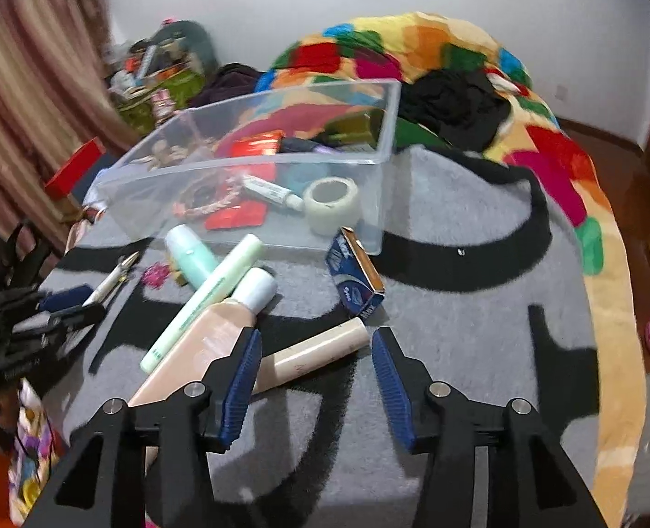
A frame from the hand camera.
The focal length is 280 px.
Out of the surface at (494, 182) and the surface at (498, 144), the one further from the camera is the surface at (498, 144).
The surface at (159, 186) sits 18 centimeters from the camera.
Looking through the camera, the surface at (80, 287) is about 19 centimeters away.
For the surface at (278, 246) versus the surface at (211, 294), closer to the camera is the surface at (211, 294).
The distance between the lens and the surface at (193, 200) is 18 centimeters.
